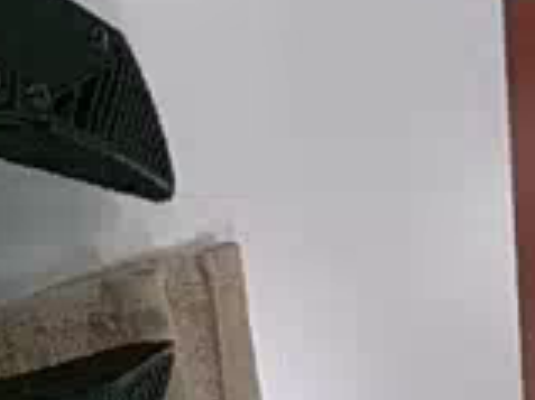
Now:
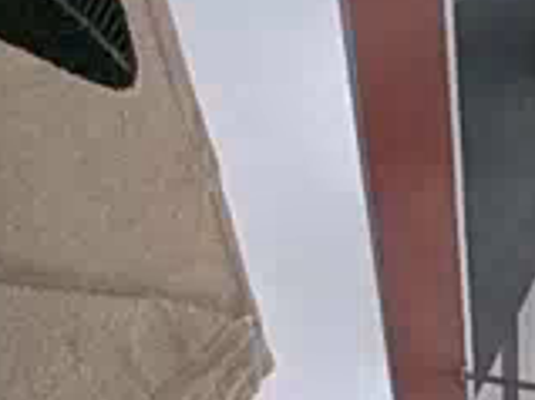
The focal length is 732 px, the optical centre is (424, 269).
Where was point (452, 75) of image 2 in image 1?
out of view
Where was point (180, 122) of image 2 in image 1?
out of view
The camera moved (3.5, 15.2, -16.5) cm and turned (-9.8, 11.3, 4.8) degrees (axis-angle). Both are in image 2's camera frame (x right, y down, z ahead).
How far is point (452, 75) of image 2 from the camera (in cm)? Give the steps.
In image 1: out of view, so can't triangulate
Estimated depth ≈ 316.2 cm
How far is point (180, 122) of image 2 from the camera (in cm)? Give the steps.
In image 1: out of view, so can't triangulate
Estimated depth ≈ 41.6 cm
